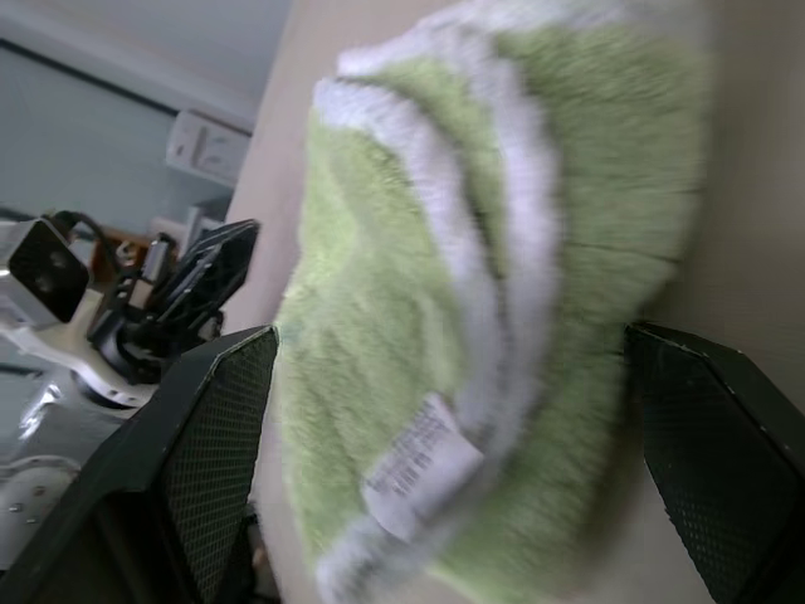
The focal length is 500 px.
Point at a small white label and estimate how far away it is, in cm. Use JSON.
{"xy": [432, 459], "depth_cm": 9.0}
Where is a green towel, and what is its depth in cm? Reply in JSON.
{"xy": [613, 72], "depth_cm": 7.8}
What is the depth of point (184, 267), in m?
0.249
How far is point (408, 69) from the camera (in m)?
0.099
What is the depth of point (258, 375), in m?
0.089
